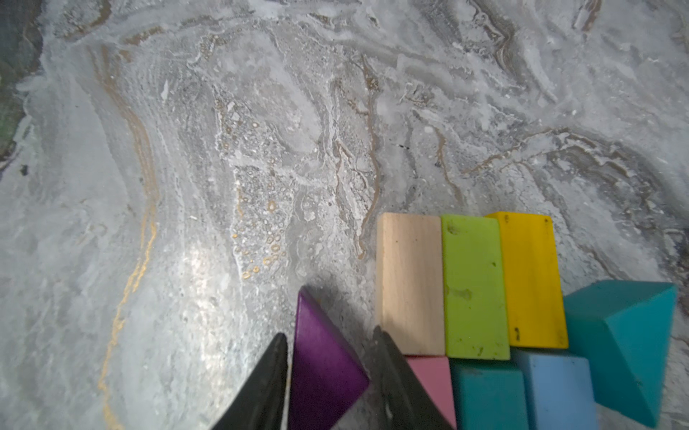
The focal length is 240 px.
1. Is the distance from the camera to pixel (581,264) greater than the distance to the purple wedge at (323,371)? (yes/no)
yes
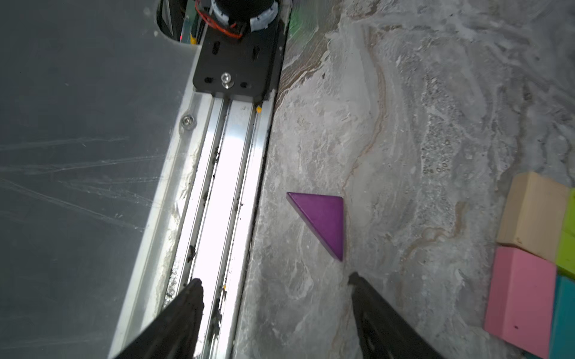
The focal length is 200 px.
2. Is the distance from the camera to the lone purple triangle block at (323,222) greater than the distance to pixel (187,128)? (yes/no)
no
